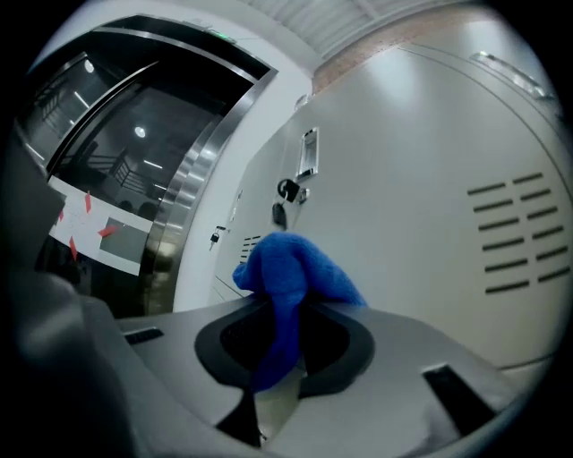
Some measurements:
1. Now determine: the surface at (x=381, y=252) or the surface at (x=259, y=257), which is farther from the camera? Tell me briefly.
Farther: the surface at (x=259, y=257)
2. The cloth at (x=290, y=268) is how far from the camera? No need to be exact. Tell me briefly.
Looks like 3in.
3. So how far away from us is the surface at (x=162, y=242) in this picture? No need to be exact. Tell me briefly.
Roughly 12in from the viewpoint.
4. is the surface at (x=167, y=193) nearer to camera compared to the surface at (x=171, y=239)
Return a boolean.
False
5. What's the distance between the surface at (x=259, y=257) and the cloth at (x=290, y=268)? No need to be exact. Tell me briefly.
Around 1in, point to point.
